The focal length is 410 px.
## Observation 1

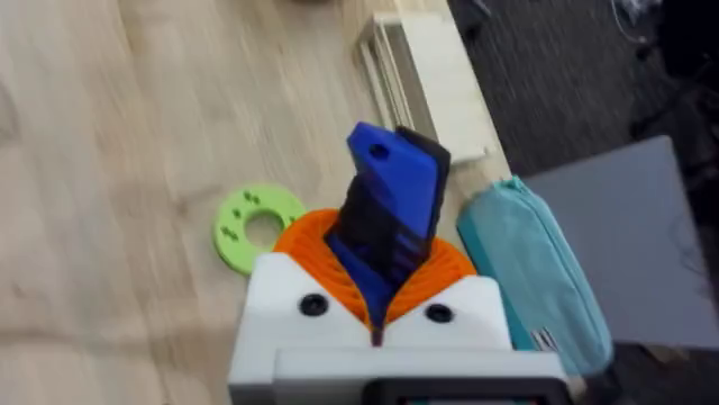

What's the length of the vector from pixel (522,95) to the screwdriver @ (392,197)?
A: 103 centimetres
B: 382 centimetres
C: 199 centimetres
C: 199 centimetres
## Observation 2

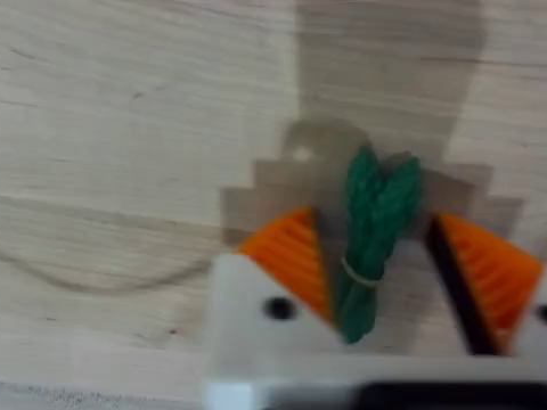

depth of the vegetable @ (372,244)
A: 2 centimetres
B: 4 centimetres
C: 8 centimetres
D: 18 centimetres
D: 18 centimetres
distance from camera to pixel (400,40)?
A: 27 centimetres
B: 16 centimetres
B: 16 centimetres
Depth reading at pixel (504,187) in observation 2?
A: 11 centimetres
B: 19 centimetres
B: 19 centimetres
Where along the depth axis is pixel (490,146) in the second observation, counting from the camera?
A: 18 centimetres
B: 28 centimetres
A: 18 centimetres
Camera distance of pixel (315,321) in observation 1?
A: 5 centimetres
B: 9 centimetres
B: 9 centimetres
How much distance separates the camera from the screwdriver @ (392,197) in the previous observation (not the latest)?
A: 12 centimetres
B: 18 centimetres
A: 12 centimetres
